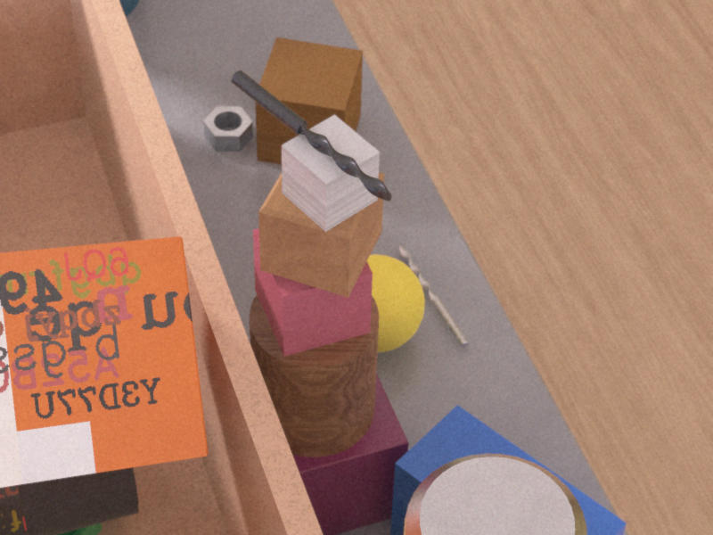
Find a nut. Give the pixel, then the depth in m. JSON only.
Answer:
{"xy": [228, 120], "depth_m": 0.790}

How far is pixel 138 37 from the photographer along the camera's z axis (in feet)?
2.734

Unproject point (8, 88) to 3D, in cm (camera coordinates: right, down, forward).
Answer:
(-15.5, -7.9, 76.4)

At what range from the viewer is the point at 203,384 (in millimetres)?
612

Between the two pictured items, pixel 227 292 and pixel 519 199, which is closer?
pixel 227 292

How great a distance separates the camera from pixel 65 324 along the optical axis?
52.0 centimetres

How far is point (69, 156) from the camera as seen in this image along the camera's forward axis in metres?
0.774

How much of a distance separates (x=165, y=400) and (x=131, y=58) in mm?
167

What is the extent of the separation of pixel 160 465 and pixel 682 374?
1.027 meters

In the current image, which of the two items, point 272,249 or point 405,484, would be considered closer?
point 272,249

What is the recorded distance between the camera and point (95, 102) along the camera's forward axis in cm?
73.8

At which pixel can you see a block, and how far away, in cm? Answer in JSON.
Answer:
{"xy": [307, 90], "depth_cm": 75.2}

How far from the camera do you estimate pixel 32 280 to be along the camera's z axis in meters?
0.516

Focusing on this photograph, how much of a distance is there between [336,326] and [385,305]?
0.105 meters

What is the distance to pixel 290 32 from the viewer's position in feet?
2.749

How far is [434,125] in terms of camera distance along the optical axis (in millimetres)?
1833

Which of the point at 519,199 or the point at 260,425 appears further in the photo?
the point at 519,199

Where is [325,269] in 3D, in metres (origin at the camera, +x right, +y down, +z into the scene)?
(-0.010, 0.001, 0.547)

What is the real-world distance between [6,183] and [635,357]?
972mm
